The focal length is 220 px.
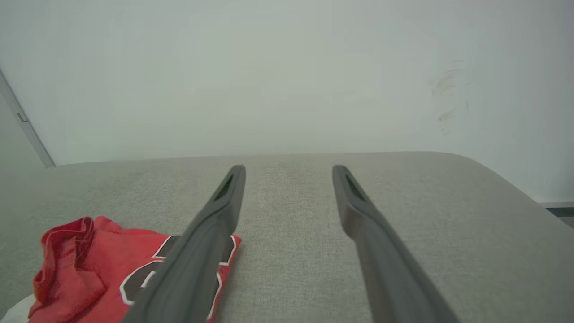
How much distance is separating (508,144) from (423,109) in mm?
275

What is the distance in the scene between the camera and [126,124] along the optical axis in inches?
28.75

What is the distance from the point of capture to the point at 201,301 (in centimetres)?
6.1

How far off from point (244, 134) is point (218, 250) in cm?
62.9

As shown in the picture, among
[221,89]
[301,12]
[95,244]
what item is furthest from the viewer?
[221,89]

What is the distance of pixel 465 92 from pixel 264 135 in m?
0.561

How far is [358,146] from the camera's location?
2.157 ft

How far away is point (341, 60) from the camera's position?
56.9 cm

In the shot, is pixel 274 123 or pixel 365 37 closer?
pixel 365 37

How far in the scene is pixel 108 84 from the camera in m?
0.678

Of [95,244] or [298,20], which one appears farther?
[298,20]

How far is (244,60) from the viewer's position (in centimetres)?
59.8

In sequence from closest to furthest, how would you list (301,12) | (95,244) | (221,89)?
(95,244)
(301,12)
(221,89)

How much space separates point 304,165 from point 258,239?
198 mm

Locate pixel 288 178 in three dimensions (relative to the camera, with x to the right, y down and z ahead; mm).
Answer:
(5, 36, 383)

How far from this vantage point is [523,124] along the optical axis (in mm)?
571

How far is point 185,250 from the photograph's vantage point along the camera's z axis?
66 millimetres

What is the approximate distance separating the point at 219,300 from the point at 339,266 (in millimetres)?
122

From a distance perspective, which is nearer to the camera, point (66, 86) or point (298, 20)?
point (298, 20)

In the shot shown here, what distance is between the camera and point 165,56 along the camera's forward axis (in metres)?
0.621

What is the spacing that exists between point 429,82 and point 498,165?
1.126ft

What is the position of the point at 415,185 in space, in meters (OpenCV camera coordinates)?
(0.209, 0.044, 0.350)

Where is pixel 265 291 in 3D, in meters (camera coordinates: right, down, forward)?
(-0.020, 0.129, 0.208)
